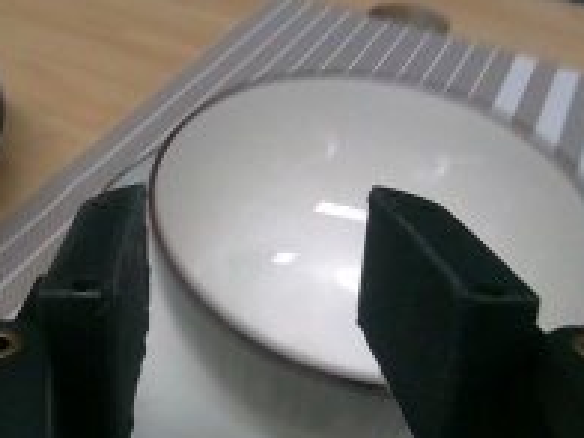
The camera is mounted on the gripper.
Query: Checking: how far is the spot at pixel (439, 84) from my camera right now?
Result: Around 35.6 cm.
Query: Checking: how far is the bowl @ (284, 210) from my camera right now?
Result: Around 21.5 cm.
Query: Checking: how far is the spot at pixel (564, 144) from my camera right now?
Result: Around 32.7 cm.
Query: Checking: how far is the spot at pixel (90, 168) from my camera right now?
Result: Around 27.7 cm.
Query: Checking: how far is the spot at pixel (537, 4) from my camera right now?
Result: Around 44.3 cm.
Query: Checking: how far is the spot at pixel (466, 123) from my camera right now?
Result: Around 20.4 cm.
